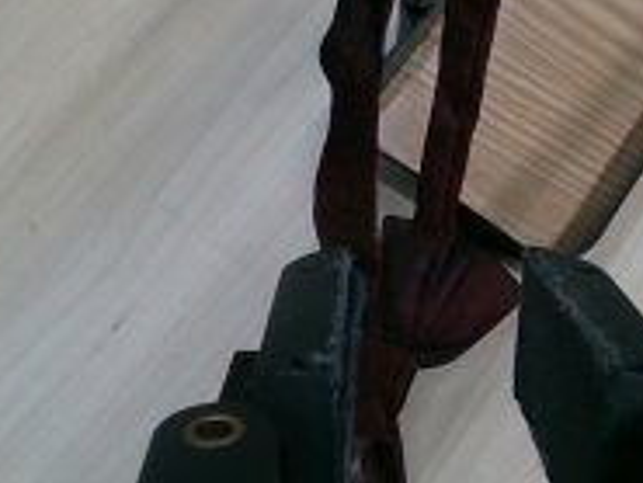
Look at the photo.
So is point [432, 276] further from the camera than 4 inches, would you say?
yes
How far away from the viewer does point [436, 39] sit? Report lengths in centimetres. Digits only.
29.6
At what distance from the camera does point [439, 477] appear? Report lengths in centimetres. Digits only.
26.3
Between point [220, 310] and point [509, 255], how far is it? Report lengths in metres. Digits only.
0.108
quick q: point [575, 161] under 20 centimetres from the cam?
no
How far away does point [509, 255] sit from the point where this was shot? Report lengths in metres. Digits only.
0.268
